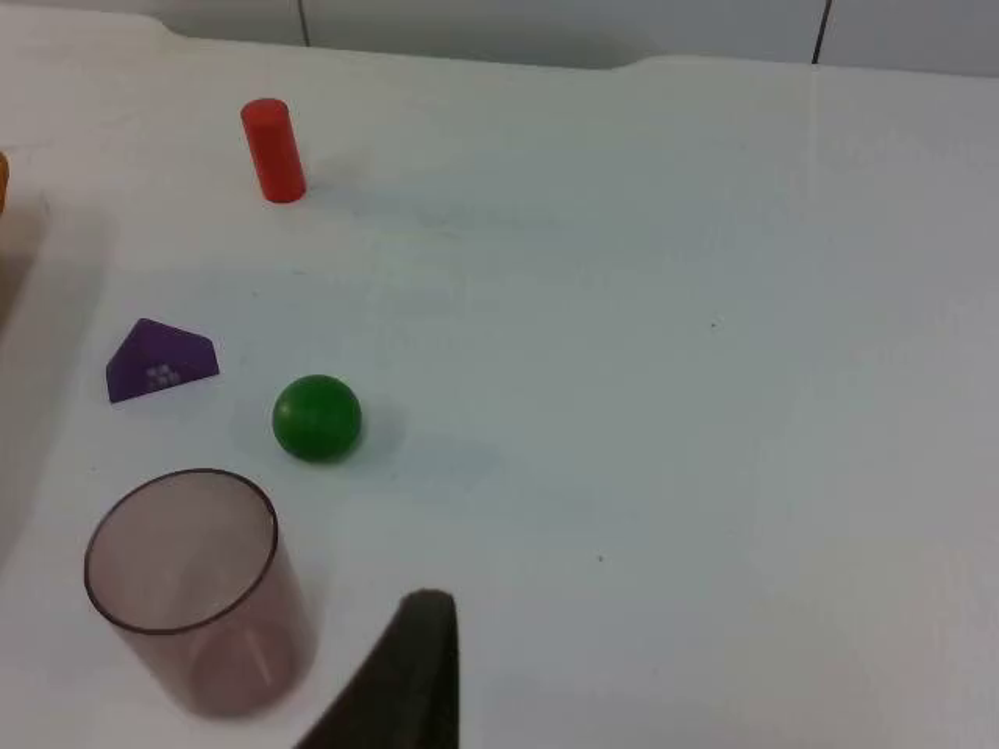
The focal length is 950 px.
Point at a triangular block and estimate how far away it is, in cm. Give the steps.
Location: (161, 359)
Endpoints: (107, 367), (207, 339)
Apparent span = sqrt((207 - 107)^2 + (367 - 339)^2) = 104 px
True span ≈ 5.6 cm
Depth = focal length * true span / apparent span = 950 * 5.6 / 104 = 51.2 cm
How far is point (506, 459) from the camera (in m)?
0.490
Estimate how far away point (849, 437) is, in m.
0.496
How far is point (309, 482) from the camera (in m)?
0.483
